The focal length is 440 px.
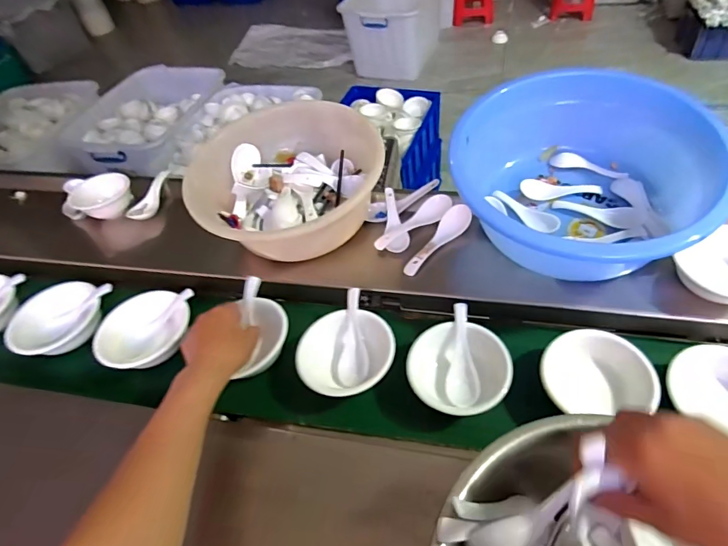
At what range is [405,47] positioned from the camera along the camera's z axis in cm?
255.0

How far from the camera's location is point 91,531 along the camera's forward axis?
317 millimetres

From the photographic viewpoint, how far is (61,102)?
7.502ft

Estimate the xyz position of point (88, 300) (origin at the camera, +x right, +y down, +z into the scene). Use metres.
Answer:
(-0.370, 0.038, 0.639)

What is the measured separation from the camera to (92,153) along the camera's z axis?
2006mm

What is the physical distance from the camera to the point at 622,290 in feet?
1.73

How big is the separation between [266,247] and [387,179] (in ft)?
2.61

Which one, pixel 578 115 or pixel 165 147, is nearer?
pixel 578 115

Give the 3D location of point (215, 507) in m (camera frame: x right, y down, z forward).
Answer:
(-0.154, 0.249, 0.484)

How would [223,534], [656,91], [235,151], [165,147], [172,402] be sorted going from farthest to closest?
[165,147], [235,151], [656,91], [223,534], [172,402]

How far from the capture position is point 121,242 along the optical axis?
0.76m

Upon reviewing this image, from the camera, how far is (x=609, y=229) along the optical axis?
21.75 inches

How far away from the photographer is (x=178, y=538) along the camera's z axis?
0.36 meters

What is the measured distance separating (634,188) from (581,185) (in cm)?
7.2

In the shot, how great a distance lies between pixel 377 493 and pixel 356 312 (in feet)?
0.66

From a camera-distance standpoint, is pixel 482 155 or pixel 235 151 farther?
pixel 235 151

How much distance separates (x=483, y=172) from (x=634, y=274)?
9.45 inches

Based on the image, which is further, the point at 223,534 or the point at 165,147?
the point at 165,147

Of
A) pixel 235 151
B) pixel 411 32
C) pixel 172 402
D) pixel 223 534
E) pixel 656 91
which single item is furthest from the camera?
pixel 411 32

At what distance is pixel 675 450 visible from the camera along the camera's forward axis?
0.747 feet

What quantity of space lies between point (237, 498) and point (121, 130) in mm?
2123

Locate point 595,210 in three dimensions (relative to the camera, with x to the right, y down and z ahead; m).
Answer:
(0.321, -0.087, 0.571)

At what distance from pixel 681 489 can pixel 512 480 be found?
135 millimetres
